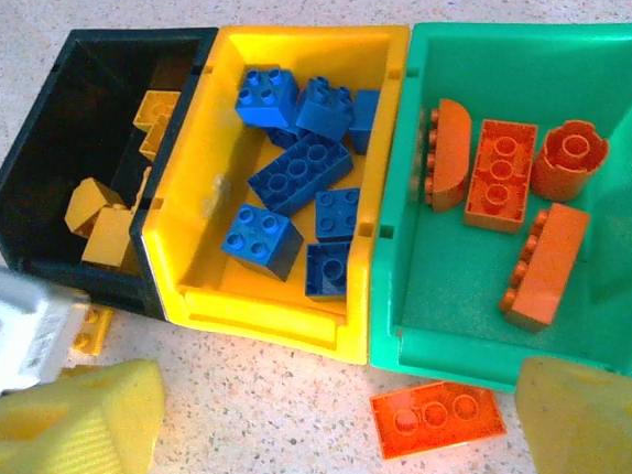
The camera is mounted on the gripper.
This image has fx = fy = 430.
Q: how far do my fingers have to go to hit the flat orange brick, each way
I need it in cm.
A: 5.3cm right, 12.1cm down and 8.9cm forward
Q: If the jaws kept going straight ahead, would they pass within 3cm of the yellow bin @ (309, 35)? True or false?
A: false
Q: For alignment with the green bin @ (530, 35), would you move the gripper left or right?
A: right
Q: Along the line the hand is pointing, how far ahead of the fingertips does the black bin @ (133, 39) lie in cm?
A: roughly 24.2cm
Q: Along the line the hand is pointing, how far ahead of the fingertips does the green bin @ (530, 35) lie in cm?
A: roughly 16.9cm
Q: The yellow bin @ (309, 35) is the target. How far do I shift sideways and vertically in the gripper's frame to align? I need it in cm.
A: 1.6cm left and 5.8cm up
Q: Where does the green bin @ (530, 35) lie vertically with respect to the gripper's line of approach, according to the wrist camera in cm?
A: 6.1cm up
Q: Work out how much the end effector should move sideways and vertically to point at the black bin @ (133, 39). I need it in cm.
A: 13.6cm left and 5.5cm up
